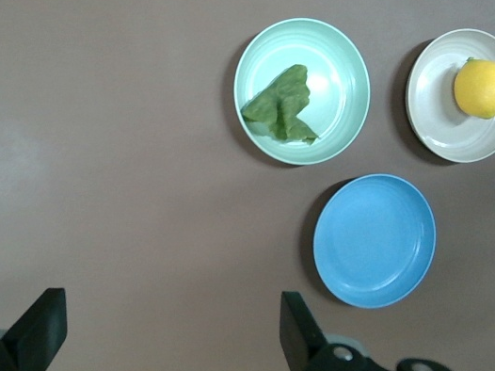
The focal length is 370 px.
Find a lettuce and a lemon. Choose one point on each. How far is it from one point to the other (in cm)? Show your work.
Lettuce: at (281, 108), depth ≈ 49.8 cm
Lemon: at (476, 89), depth ≈ 51.8 cm
Offset across the image ≈ 28.7 cm
Depth offset = 51.8 − 49.8 = 2.0 cm
Straight-line distance = √(offset across the image² + depth offset²) = √(28.7² + 2.0²) = 28.8 cm
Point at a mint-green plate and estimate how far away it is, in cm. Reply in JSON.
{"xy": [343, 82], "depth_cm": 52.6}
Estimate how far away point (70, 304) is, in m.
0.483
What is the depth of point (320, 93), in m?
0.525
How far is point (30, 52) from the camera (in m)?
0.460
